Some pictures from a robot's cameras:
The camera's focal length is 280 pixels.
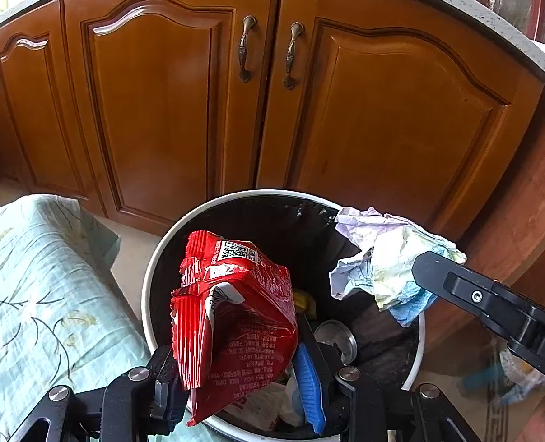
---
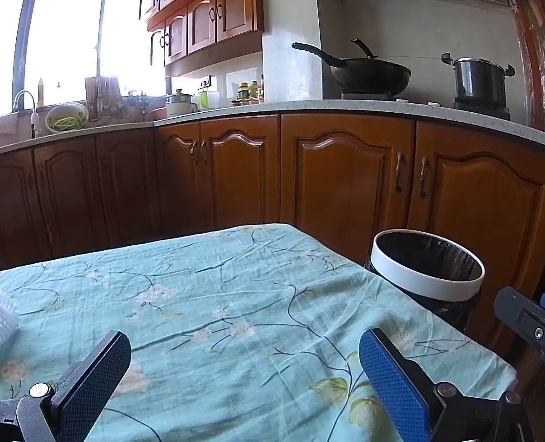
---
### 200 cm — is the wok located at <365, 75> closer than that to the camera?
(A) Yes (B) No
A

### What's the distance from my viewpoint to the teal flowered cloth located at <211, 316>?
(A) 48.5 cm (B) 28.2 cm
B

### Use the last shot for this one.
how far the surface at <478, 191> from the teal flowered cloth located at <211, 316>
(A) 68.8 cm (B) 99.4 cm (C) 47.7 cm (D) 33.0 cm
A

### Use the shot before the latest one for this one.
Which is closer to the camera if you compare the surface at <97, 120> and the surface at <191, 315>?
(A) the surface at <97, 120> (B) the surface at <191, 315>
B

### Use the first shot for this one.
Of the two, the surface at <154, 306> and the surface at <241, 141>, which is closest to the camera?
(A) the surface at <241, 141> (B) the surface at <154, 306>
B

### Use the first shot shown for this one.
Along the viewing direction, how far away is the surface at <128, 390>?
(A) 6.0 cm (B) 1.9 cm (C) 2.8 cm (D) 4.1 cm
A

